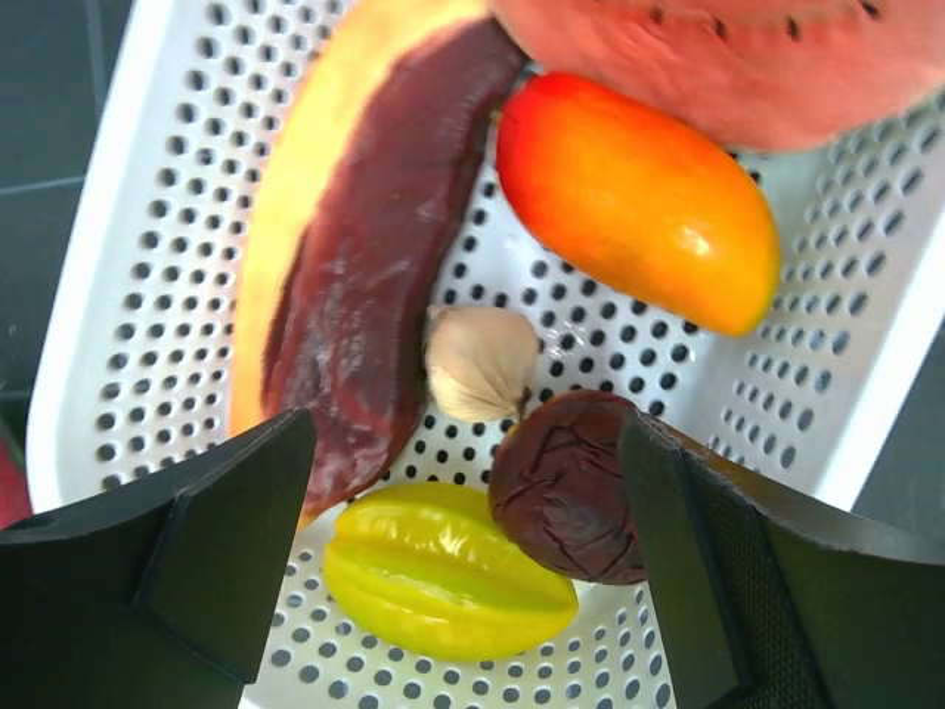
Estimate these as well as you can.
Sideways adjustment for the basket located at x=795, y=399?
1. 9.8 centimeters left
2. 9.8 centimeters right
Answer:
2
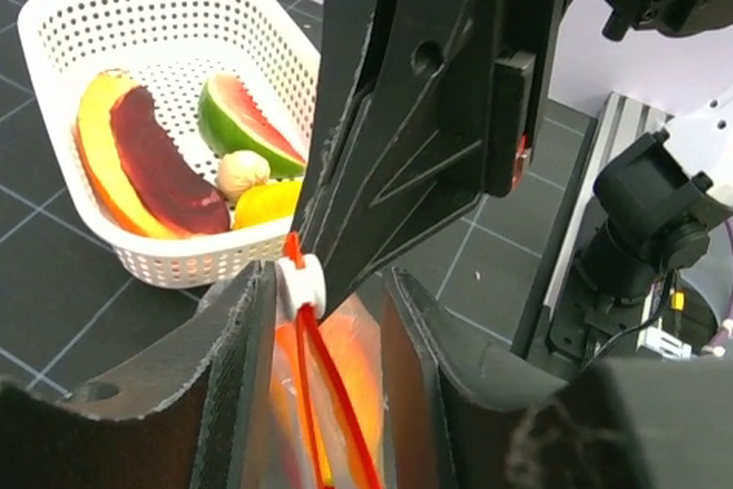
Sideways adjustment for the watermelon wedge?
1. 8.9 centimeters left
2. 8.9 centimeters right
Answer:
1
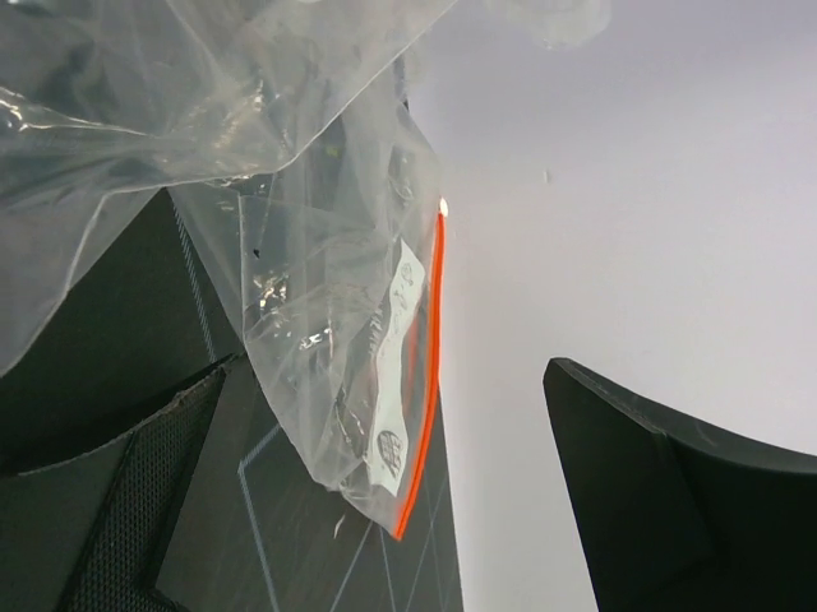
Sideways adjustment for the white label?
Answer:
0.8 centimeters left
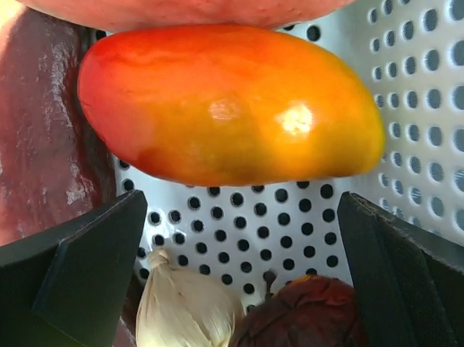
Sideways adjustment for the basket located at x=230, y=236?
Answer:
0.5 centimeters left
